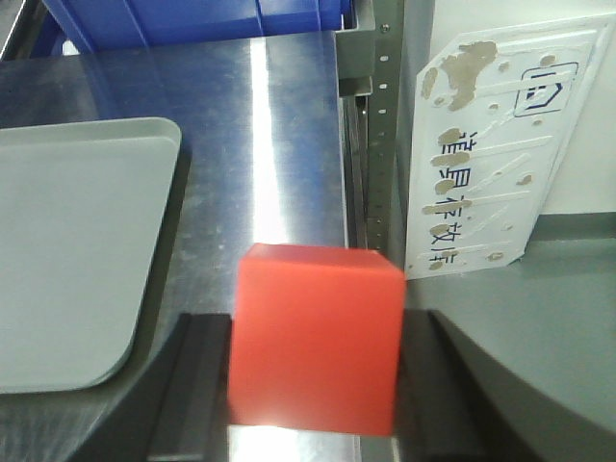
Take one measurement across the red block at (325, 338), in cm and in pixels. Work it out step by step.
True size ≈ 3.3 cm
Edge pixels: (232, 331), (399, 345)
Size in pixels = √((399 - 232)² + (345 - 331)²) = 168 px
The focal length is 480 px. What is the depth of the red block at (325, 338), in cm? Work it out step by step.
Distance = focal length × true size / size in pixels = 480 × 3.3 / 168 = 9.4 cm
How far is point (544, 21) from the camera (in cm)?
72.8
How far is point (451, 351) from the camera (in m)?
0.094
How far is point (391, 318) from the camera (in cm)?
9.4
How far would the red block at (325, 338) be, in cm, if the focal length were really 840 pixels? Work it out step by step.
Distance = focal length × true size / size in pixels = 840 × 3.3 / 168 = 16.5 cm
